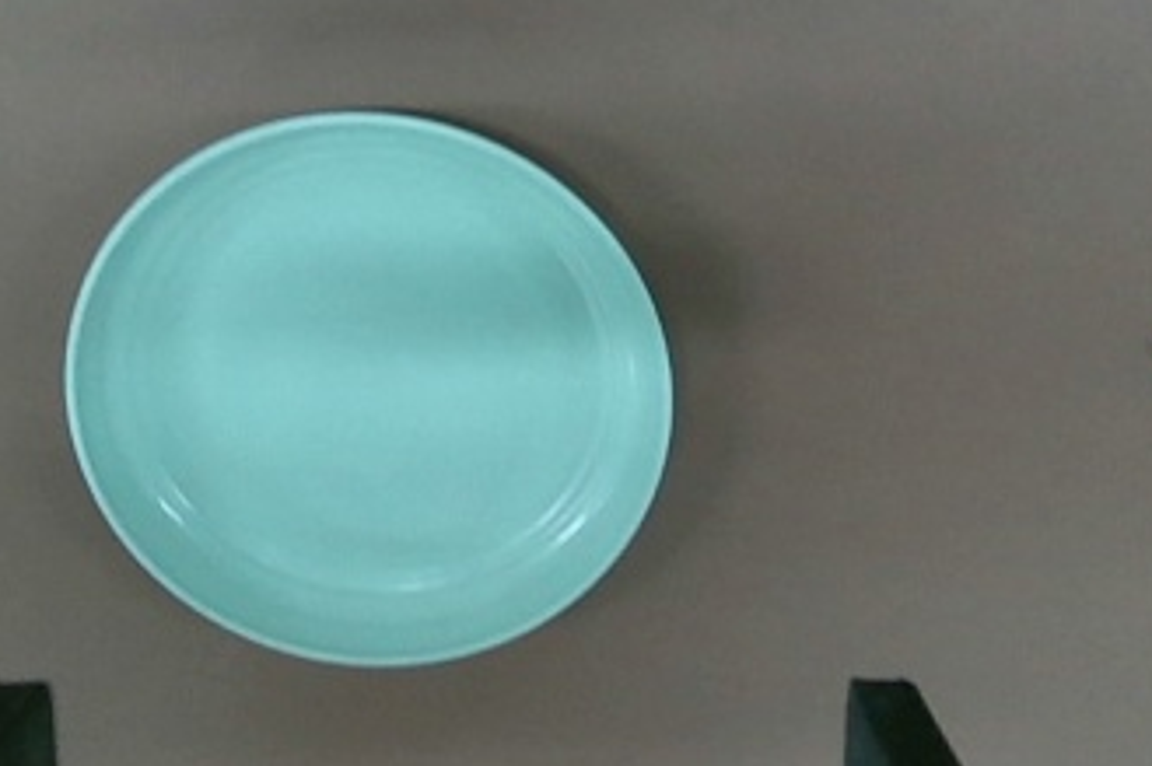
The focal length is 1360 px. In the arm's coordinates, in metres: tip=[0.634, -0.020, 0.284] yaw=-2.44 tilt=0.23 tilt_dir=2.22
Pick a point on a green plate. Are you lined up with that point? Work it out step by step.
Green plate: pixel (369, 376)
Going straight down, the gripper lands at: (517, 108)
Gap right in the picture ≈ -0.052 m
Gap up in the picture ≈ -0.091 m
Picture right, in the arm's axes = (cos(yaw), sin(yaw)) = (cos(-2.44), sin(-2.44)) = (-0.764, -0.645)
Picture up, in the arm's axes = (-sin(yaw), cos(yaw)) = (0.645, -0.764)
Move = gap right × picture right + gap up × picture up = -0.052 × (-0.764, -0.645) + (-0.091) × (0.645, -0.764) = (-0.019, 0.103) m
New position = tip + move = (0.634, -0.020) + (-0.019, 0.103) = (0.615, 0.083) m
Distance to move = √((-0.019)² + 0.103²) = 0.105 m
Lined up (within 0.02 m)? 0.105 ≥ 0.02, so no
